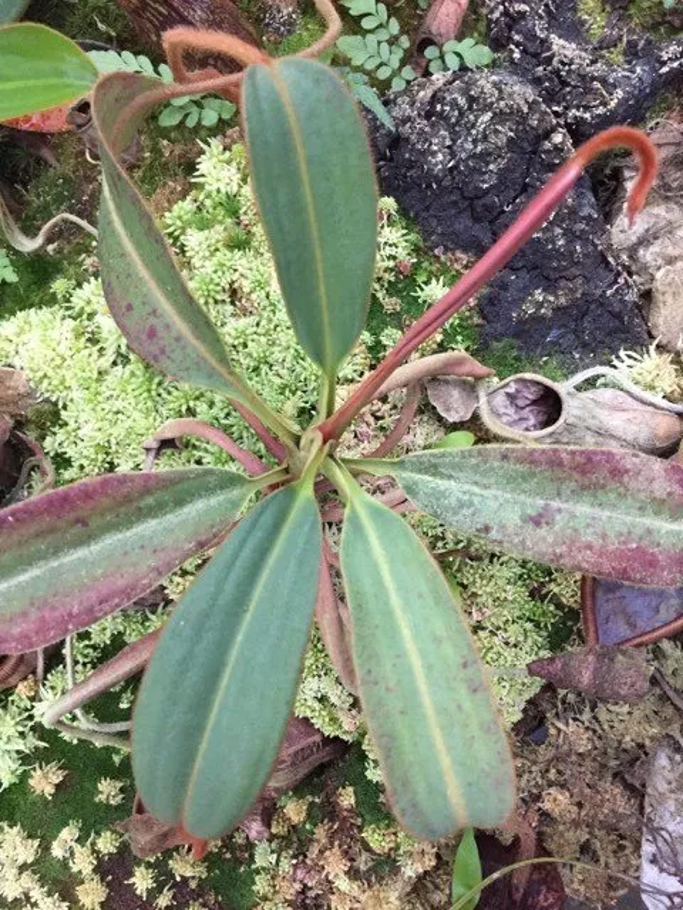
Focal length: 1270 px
| closer one (the point at [148, 239], the dark wet rock near [487, 191]) | point at [148, 239] |
| closer one (the leaf with purple spots near [421, 681], the point at [485, 151]) | leaf with purple spots near [421, 681] |
| closer one (the point at [175, 451], the point at [24, 40]) | point at [24, 40] |
| range to the leaf with red margin near [147, 258] (m) | 0.529 |
| est. distance the dark wet rock near [487, 191] to the green leaf near [229, 670] (m) | 0.299 |
| estimated depth of the green leaf near [229, 670] (m) | 0.503 |
